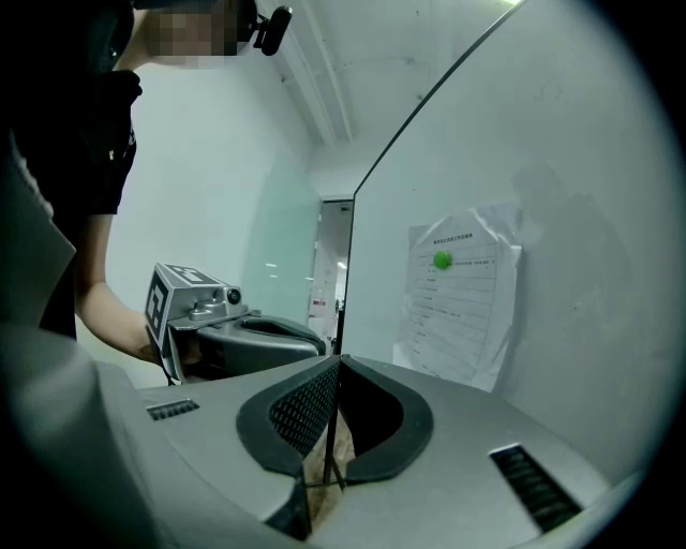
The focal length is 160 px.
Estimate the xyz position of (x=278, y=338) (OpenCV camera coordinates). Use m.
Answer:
(-0.045, 0.046, 0.104)

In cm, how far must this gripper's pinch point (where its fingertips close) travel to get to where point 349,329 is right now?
49.4

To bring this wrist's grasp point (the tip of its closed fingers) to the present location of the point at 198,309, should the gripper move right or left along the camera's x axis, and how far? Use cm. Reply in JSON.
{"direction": "left", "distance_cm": 12.5}

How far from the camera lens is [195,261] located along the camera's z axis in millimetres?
765

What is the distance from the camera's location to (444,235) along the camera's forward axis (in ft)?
0.800

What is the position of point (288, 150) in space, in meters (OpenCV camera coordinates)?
(-0.628, -1.413, 1.561)

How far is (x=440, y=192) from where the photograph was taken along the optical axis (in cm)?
25.9

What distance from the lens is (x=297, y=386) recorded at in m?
0.063

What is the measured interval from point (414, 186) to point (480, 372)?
1.239ft

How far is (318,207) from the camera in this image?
6.218ft

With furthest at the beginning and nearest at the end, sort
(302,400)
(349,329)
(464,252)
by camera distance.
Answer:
(349,329) > (464,252) > (302,400)

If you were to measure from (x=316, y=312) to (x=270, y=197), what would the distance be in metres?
1.434

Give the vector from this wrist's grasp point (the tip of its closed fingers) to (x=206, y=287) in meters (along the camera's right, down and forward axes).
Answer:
(-0.130, -0.038, 0.027)

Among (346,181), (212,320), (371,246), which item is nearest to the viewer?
(212,320)

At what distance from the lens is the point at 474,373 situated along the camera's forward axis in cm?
15.1

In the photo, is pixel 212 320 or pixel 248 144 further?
pixel 248 144

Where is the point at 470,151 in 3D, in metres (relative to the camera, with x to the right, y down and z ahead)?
(0.211, -0.202, 0.190)

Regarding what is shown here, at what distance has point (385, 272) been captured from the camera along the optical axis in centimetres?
41.0

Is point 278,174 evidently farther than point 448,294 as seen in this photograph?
Yes

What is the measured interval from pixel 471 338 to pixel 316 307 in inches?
77.51

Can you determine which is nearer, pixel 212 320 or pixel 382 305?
pixel 212 320

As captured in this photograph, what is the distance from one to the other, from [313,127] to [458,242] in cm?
272.4

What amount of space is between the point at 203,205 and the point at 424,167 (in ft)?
3.835

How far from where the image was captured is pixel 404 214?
36.1 centimetres

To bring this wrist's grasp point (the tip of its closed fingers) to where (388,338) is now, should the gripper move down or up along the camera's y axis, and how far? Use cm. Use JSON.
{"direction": "down", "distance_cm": 9.7}

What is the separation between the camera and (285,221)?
1.354 metres

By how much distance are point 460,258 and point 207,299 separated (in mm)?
324
